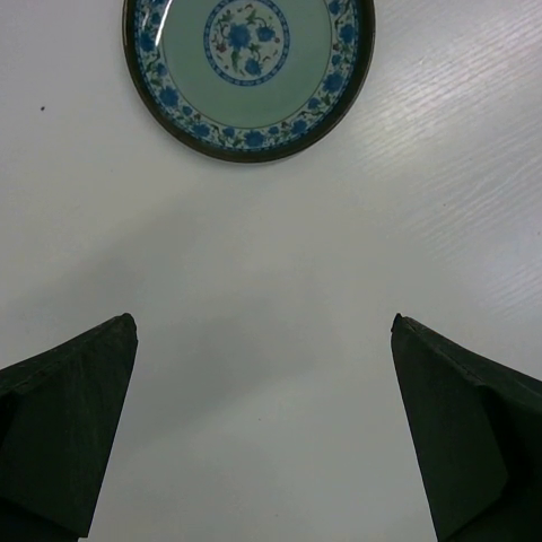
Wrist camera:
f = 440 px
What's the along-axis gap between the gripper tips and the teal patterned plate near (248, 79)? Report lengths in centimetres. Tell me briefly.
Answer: 19.1 centimetres more.
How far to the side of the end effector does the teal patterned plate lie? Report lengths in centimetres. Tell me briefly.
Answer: My estimate is 1.3 centimetres to the left.
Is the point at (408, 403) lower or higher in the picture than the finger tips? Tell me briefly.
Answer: In the picture, the point at (408, 403) appears lower than the finger tips.
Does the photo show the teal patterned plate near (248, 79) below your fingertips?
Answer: No.
